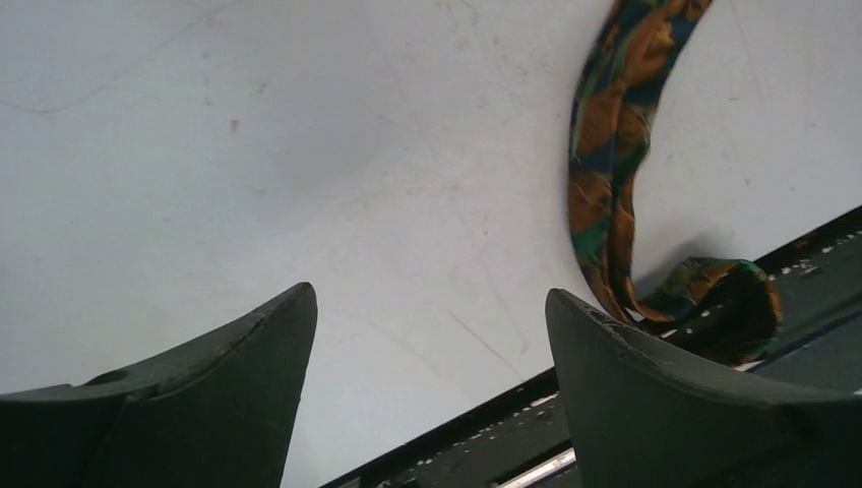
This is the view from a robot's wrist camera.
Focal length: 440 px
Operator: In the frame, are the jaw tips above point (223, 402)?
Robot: yes
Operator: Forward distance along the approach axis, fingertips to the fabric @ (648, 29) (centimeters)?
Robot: 19.2 cm
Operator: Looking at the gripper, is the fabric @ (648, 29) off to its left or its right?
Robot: right
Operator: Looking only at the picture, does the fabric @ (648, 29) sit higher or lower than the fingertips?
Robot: higher
